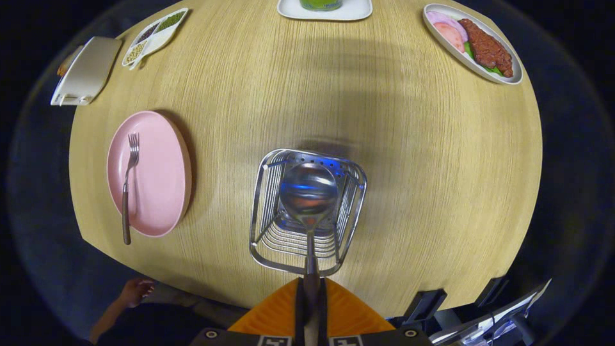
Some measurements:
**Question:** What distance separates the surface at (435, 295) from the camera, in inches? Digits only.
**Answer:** 9.2

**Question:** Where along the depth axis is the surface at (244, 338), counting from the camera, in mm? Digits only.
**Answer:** 55

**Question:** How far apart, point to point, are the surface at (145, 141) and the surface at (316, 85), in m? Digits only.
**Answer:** 0.265

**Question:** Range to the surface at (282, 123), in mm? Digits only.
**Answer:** 234

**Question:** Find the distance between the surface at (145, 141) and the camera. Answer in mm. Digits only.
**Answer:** 250

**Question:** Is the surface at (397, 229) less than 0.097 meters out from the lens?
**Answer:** no

